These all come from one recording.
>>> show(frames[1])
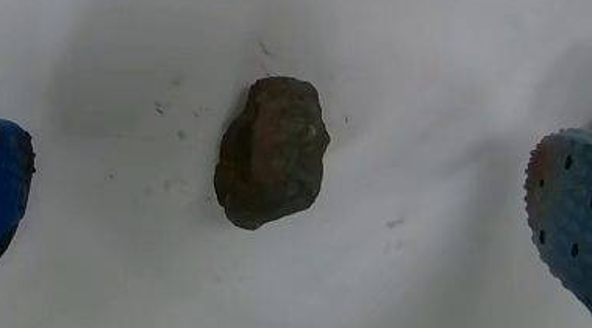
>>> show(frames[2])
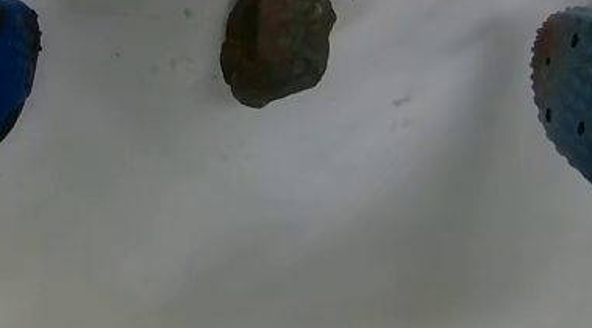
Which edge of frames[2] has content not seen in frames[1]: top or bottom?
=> Bottom
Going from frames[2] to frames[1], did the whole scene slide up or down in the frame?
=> Down
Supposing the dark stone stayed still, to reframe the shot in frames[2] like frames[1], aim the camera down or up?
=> Up
